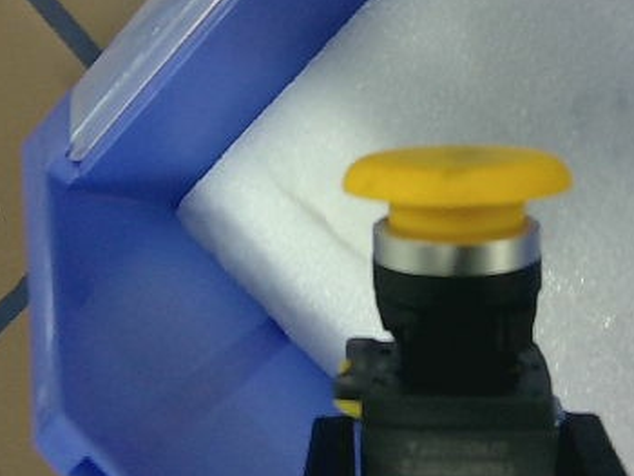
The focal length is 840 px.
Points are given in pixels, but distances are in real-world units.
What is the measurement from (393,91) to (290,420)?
0.110m

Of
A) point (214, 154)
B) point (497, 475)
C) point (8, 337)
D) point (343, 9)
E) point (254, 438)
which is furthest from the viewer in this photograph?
point (8, 337)

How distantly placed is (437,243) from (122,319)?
0.423 ft

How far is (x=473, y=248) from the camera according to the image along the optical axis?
0.140 meters

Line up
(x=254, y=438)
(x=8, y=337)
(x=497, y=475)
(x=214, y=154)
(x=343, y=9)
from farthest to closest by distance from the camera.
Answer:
1. (x=8, y=337)
2. (x=214, y=154)
3. (x=343, y=9)
4. (x=254, y=438)
5. (x=497, y=475)

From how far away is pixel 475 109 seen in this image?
0.265 metres

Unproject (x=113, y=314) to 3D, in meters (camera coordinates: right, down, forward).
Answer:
(-0.057, 0.021, 0.243)

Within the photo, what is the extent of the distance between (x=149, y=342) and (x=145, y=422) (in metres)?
0.030

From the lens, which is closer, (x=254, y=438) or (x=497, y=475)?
(x=497, y=475)

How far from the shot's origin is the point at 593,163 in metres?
0.256

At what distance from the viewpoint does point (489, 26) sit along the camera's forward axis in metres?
0.260

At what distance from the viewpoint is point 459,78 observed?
0.872 ft

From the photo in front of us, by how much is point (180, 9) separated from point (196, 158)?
5.7 centimetres

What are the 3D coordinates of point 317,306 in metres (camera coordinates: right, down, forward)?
(0.001, 0.023, 0.292)

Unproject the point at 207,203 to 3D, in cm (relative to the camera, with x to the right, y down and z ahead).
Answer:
(-3.8, -1.2, 30.0)

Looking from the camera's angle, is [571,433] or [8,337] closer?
[571,433]

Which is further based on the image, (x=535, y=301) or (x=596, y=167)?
(x=596, y=167)

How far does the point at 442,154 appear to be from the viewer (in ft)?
0.496

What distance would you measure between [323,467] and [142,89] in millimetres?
154

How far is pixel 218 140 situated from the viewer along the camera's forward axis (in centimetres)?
28.9

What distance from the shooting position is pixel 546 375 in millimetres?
145

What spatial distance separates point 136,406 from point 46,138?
105 mm

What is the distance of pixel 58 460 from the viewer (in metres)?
0.203
